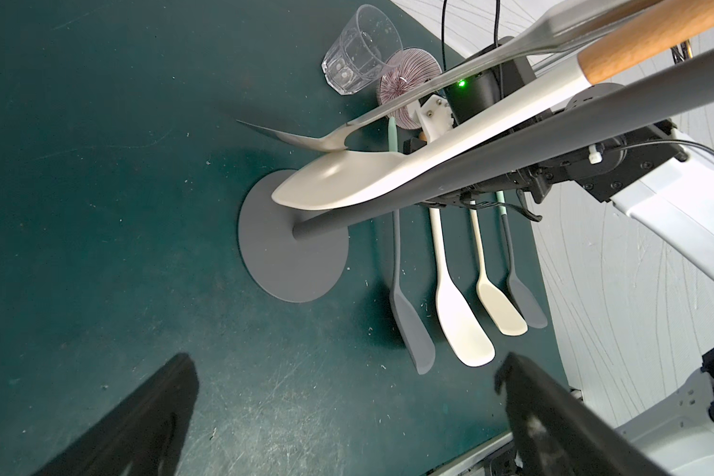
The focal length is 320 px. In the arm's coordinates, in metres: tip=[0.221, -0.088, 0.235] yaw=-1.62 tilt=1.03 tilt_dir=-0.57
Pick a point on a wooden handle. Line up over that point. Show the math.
Wooden handle: at (702, 6)
Where the gripper would land: (174, 343)
Gap right in the image ≈ 0.078 m
Gap up in the image ≈ 0.107 m
Image right, in the arm's axes = (cos(yaw), sin(yaw)) = (cos(-1.62), sin(-1.62)) = (-0.049, -0.999)
Image up, in the arm's axes = (-sin(yaw), cos(yaw)) = (0.999, -0.049)
Move = gap right · image right + gap up · image up = 0.078 · (-0.049, -0.999) + 0.107 · (0.999, -0.049) = (0.103, -0.083) m
Target = tip + move = (0.221, -0.088) + (0.103, -0.083) = (0.324, -0.171) m
Distance to move = √(0.103² + (-0.083)²) = 0.132 m
Lined up before the move (within 0.02 m)? 0.132 ≥ 0.02, so no
